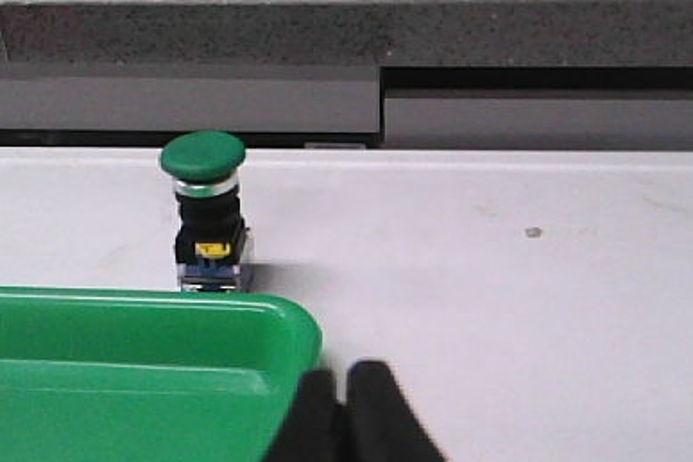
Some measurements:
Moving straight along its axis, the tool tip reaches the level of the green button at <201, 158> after 269 millimeters.
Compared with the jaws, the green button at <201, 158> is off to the left.
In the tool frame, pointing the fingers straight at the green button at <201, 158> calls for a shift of 64 millimeters left and 51 millimeters down.
